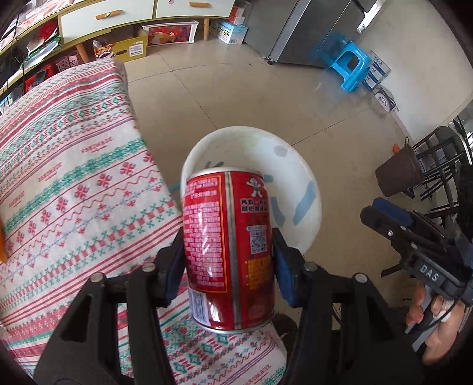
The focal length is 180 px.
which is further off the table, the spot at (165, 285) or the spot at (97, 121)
the spot at (165, 285)

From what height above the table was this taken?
17.0 cm

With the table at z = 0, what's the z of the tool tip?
4.5 cm

